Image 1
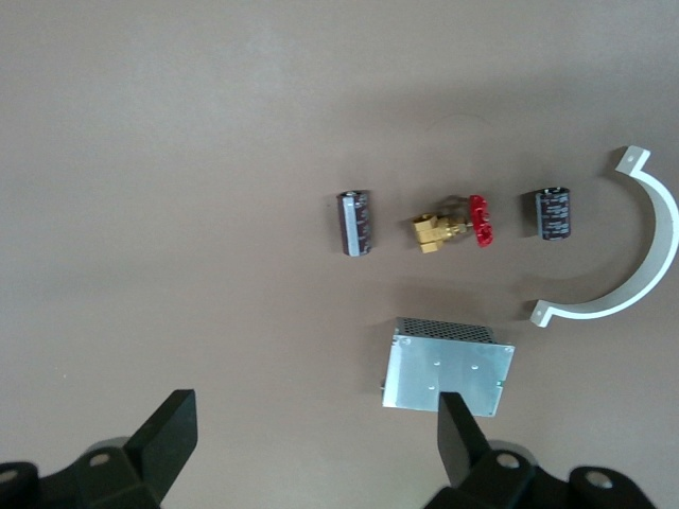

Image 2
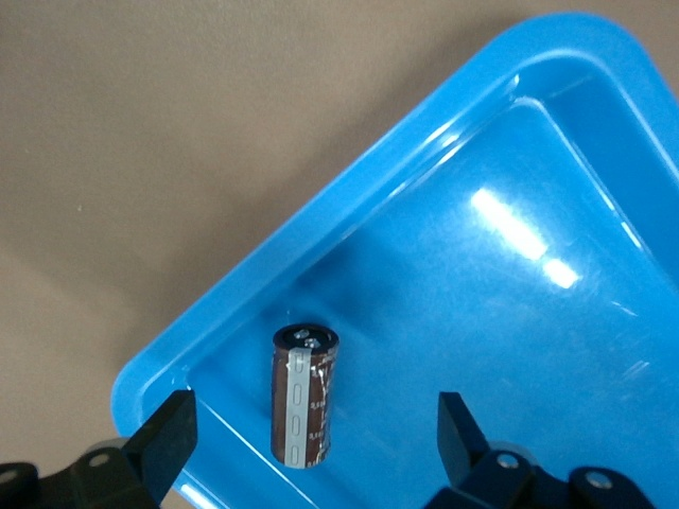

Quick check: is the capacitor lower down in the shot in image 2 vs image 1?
Yes
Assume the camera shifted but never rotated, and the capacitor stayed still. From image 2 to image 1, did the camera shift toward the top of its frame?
No
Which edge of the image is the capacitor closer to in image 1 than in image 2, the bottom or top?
Top
